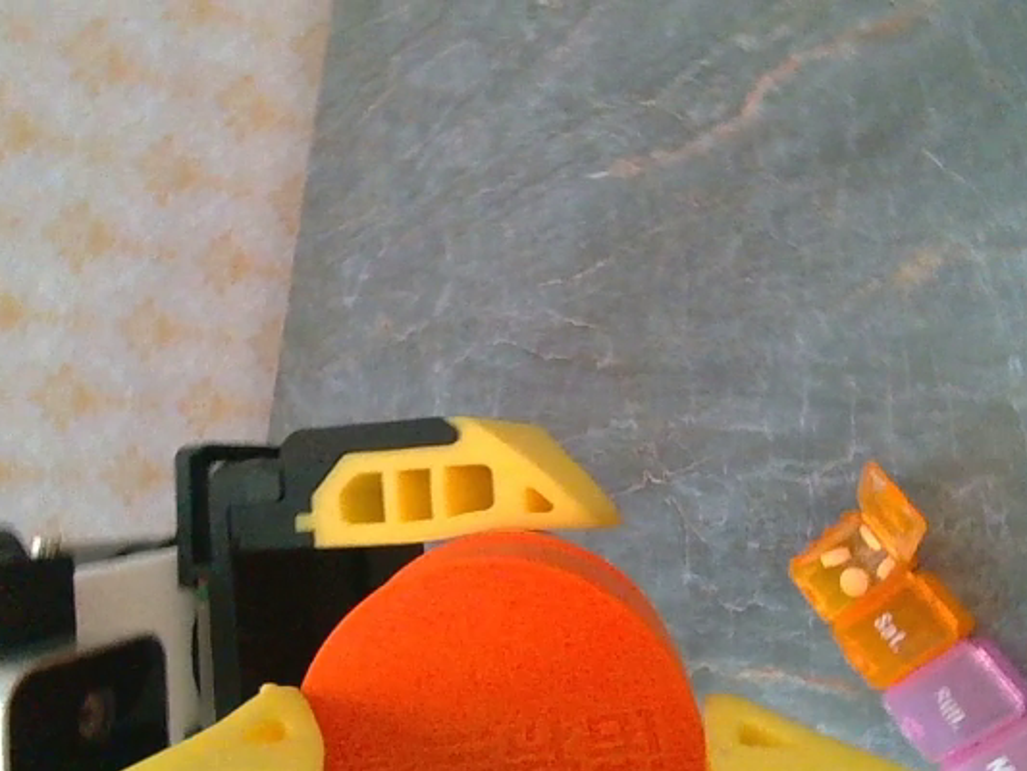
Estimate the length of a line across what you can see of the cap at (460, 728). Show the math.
Physical size ≈ 4.2 cm
Endpoints: (320, 728), (702, 728)
Size in the image = 702 - 320 = 382 px
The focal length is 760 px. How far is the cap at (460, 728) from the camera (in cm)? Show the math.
Depth = focal length × physical size / size in the image = 760 × 4.2 / 382 = 8.4 cm
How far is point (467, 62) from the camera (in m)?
0.50
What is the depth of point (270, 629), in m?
0.17
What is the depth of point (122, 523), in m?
0.73
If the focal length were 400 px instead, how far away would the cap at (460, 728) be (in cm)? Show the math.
Depth = focal length × physical size / size in the image = 400 × 4.2 / 382 = 4.4 cm
